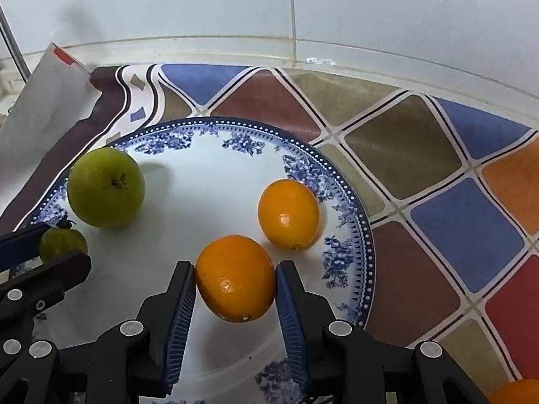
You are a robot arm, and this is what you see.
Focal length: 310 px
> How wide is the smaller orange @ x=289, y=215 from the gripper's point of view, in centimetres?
Maybe 3.2 centimetres.
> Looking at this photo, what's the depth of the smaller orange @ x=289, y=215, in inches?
5.9 inches from the camera.
